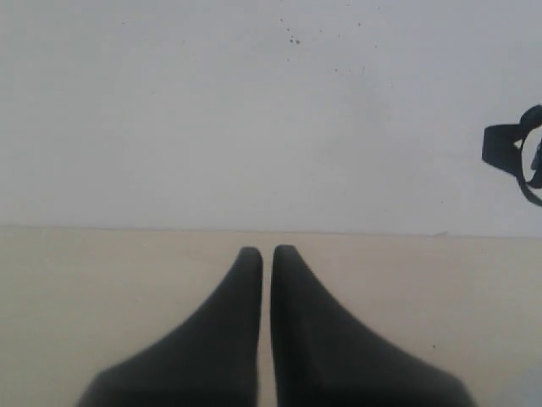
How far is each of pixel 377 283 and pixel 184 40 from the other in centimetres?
45.0

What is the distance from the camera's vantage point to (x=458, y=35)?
63.5 cm

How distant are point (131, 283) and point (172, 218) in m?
0.170

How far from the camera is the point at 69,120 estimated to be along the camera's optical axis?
2.129 ft

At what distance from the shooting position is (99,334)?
0.467 meters

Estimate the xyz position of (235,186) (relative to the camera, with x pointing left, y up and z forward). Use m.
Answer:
(0.058, -0.004, 0.700)

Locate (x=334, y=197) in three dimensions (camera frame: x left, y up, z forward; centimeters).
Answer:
(-11.3, -2.2, 71.7)

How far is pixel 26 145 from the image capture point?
658 millimetres

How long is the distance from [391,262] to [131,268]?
392mm

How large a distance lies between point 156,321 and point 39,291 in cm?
16.9

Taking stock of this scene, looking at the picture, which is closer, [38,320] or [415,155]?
[38,320]

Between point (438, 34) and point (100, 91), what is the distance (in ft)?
1.698

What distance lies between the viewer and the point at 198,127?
2.174 feet

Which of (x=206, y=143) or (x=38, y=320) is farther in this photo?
(x=206, y=143)

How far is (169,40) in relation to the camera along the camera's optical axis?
0.617 metres

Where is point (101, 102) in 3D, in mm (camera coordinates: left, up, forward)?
(257, 126, 641)

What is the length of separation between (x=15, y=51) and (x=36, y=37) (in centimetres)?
3.8

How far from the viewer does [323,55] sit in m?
0.636

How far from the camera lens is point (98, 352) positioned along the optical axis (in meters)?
0.442

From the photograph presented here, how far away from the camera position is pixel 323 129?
0.674m
